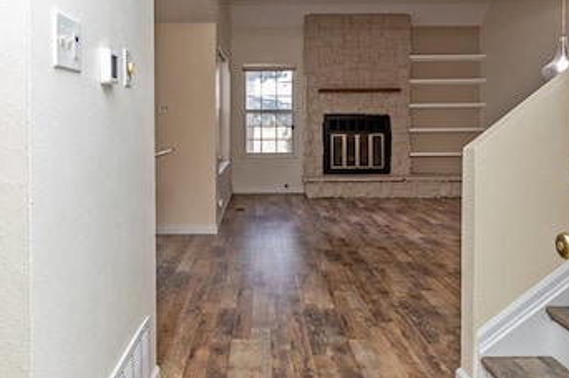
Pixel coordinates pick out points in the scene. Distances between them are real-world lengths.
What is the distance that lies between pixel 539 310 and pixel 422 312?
54.9 inches

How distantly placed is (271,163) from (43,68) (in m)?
9.62

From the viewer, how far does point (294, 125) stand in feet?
35.8

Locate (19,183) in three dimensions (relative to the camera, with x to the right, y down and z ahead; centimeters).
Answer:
(-46, -1, 125)

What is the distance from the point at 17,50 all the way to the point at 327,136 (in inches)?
370

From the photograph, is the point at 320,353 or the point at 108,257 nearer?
the point at 108,257

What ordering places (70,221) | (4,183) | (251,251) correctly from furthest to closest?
(251,251), (70,221), (4,183)

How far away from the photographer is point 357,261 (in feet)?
17.5

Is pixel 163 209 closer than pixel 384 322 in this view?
No

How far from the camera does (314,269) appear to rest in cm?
504

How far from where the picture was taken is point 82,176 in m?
1.64

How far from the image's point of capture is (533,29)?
9.75 m

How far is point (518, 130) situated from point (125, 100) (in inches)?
53.0

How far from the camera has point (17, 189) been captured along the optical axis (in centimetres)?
125

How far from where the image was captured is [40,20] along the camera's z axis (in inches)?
51.7

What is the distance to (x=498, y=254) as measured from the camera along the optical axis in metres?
2.45

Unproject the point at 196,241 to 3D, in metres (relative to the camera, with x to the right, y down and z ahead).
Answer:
(-0.78, 0.47, 6.34)

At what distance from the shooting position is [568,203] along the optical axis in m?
2.47

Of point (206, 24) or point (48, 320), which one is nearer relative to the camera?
point (48, 320)

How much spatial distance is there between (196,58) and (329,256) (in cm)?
245

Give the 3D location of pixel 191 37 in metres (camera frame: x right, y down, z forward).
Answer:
(-0.88, -1.46, 6.73)

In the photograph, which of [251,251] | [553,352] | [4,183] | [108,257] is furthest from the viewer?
[251,251]

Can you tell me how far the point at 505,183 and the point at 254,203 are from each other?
24.3 ft
